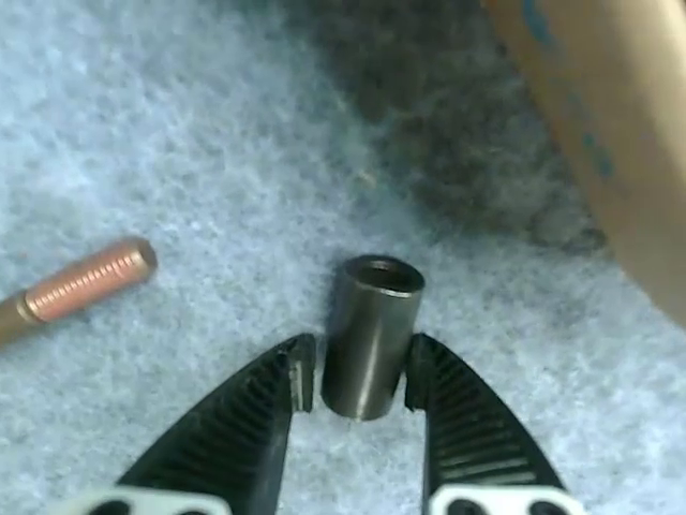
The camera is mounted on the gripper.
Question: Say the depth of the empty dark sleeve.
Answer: Around 0.103 m.

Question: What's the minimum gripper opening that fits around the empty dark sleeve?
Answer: Around 0.019 m.

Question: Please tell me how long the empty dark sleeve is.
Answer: Around 0.038 m.

